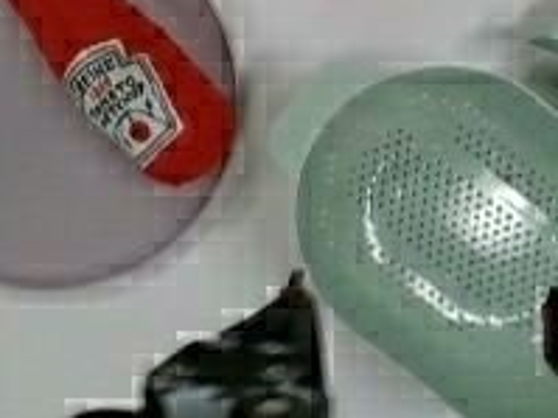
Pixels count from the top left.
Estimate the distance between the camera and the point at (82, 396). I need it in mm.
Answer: 594
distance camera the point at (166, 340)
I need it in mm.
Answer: 595
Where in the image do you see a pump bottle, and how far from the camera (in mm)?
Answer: pump bottle not visible
